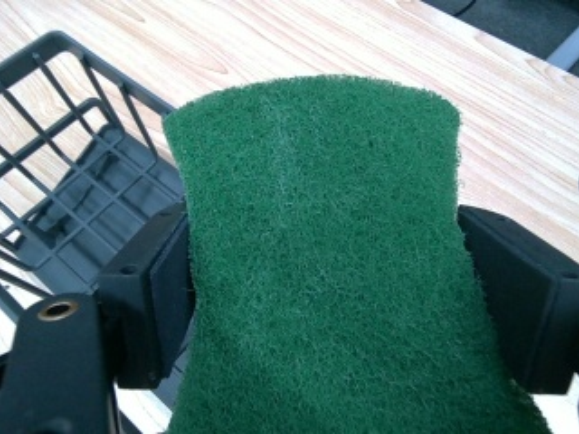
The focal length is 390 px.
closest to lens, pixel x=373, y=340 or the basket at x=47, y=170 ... Pixel x=373, y=340.
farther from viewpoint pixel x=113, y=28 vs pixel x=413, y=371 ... Pixel x=113, y=28.
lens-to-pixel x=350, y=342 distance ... 0.07 m.
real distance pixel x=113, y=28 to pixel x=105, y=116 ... 0.15 m.
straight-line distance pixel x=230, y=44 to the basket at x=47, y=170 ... 0.17 m.
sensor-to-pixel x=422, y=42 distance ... 0.32 m.
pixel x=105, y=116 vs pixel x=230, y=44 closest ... Pixel x=105, y=116.
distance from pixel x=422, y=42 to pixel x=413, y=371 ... 0.32 m.
